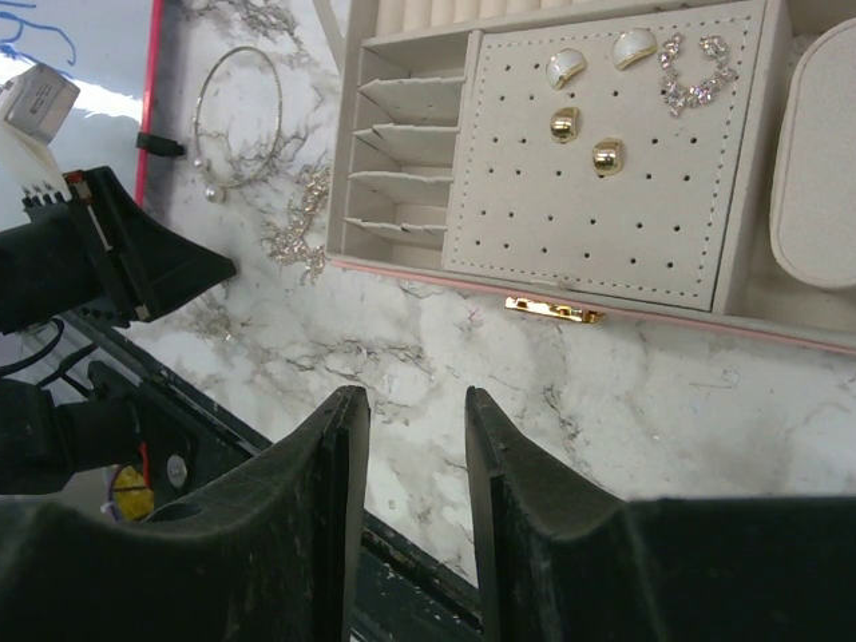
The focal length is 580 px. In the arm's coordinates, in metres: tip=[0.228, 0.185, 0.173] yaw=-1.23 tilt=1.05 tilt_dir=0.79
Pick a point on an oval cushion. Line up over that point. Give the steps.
Oval cushion: pixel (852, 147)
Spot straight below the gripper: (626, 368)
Offset right in the image ≈ 0.092 m
Offset up in the image ≈ 0.065 m
Image right, in the arm's axes = (cos(yaw), sin(yaw)) = (cos(-1.23), sin(-1.23)) = (0.334, -0.942)
Image up, in the arm's axes = (-sin(yaw), cos(yaw)) = (0.942, 0.334)
Move = offset right × image right + offset up × image up = 0.092 × (0.334, -0.942) + 0.065 × (0.942, 0.334) = (0.092, -0.065) m
New position = tip + move = (0.228, 0.185) + (0.092, -0.065) = (0.320, 0.120) m
Length of the move = √(0.092² + (-0.065)²) = 0.113 m
Already lined up (within 0.02 m)? 0.113 ≥ 0.02, so no
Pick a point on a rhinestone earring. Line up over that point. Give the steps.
Rhinestone earring: pixel (694, 74)
Spot straight below the gripper: (626, 368)
Offset right in the image ≈ 0.051 m
Offset up in the image ≈ 0.100 m
Image right, in the arm's axes = (cos(yaw), sin(yaw)) = (cos(-1.23), sin(-1.23)) = (0.334, -0.942)
Image up, in the arm's axes = (-sin(yaw), cos(yaw)) = (0.942, 0.334)
Move = offset right × image right + offset up × image up = 0.051 × (0.334, -0.942) + 0.100 × (0.942, 0.334) = (0.111, -0.015) m
New position = tip + move = (0.228, 0.185) + (0.111, -0.015) = (0.339, 0.170) m
Length of the move = √(0.111² + (-0.015)²) = 0.112 m
Already lined up (within 0.02 m)? 0.112 ≥ 0.02, so no
